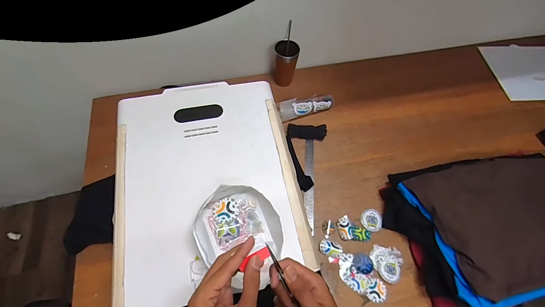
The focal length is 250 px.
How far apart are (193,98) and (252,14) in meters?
0.38

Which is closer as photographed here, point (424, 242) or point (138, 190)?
point (138, 190)

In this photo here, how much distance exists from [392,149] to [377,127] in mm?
90

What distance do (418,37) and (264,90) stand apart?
84.6 cm

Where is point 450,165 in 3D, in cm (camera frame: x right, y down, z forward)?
(52.6, 3.7, 74.4)

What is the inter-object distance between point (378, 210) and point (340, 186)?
0.420 feet

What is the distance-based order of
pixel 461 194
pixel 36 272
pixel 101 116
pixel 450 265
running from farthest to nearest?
pixel 36 272
pixel 101 116
pixel 461 194
pixel 450 265

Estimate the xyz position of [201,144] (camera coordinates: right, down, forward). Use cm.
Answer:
(-17.3, -2.3, 61.2)

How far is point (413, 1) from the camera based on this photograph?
103.0cm

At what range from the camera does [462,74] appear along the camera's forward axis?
40.08 inches

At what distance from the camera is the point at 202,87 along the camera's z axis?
69.0cm

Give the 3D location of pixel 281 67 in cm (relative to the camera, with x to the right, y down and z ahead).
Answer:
(3.2, -29.4, 86.0)

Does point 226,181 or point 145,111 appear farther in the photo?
point 145,111

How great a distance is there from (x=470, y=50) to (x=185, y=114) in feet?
3.76

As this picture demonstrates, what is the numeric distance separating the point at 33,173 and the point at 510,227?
225.8 cm

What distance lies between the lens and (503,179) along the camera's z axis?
28.48 inches

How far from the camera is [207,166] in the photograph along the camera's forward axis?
586 millimetres

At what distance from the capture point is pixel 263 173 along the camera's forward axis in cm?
58.7

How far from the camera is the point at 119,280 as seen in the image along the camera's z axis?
480 millimetres

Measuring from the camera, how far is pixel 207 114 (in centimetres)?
64.9

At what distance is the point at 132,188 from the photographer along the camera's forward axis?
1.800 feet

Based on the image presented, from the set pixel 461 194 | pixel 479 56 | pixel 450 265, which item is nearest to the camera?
pixel 450 265
